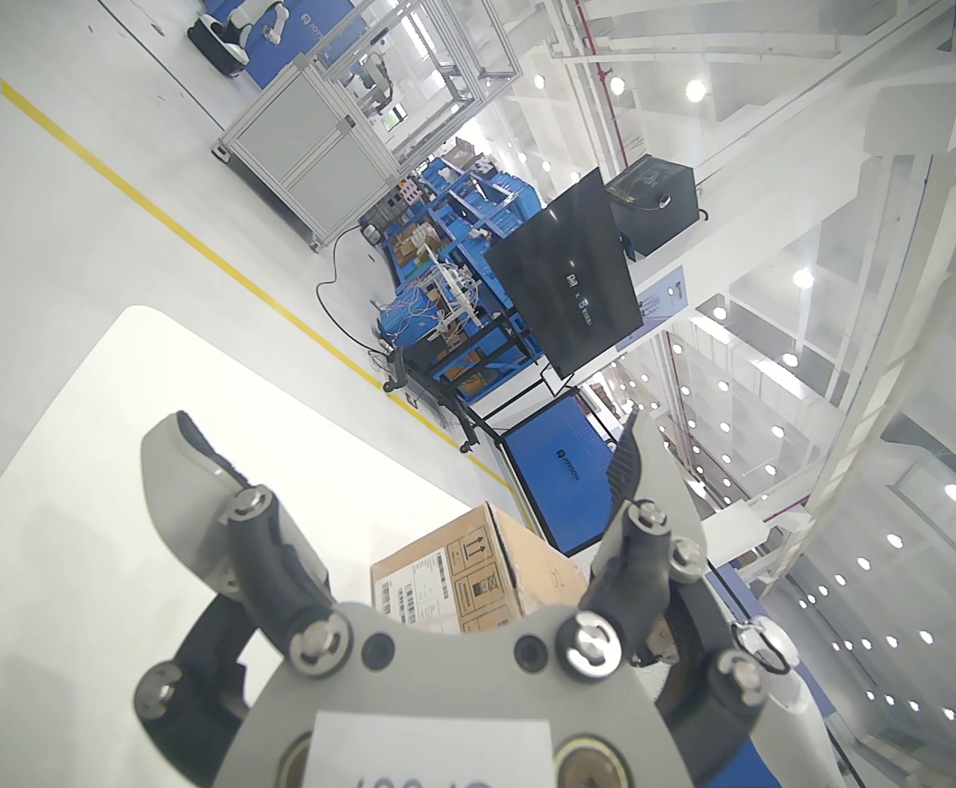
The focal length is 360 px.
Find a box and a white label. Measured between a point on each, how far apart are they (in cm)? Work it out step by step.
Box: pixel (479, 573), depth ≈ 33.1 cm
White label: pixel (416, 595), depth ≈ 35.6 cm
Gap across the image ≈ 7.1 cm
Depth gap = 35.6 − 33.1 = 2.5 cm
Total distance = √(gap across the image² + depth gap²) = √(7.1² + 2.5²) = 7.5 cm
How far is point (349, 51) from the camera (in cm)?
225.1
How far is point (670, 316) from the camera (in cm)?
356.3
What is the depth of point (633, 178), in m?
3.313
